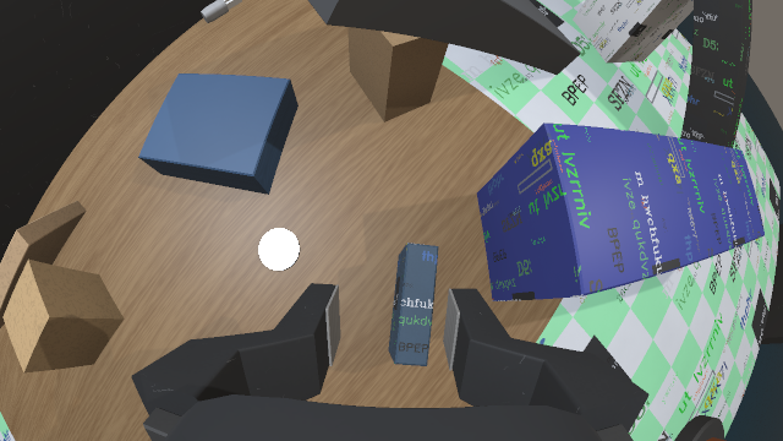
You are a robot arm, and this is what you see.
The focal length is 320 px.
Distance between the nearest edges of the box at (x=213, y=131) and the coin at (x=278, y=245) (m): 0.021 meters
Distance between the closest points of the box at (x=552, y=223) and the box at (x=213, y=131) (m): 0.119 meters
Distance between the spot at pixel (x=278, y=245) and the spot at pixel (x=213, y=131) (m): 0.074 meters
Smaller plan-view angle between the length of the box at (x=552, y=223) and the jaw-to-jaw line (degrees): 7°
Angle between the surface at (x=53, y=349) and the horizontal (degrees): 90°
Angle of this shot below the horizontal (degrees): 75°
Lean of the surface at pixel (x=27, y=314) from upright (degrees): 90°
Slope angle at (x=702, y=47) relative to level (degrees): 90°
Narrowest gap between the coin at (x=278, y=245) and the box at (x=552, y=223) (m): 0.104 meters
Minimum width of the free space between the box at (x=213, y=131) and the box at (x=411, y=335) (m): 0.082 meters
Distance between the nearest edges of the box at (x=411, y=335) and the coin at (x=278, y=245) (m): 0.054 meters
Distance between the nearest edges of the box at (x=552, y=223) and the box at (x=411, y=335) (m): 0.037 meters
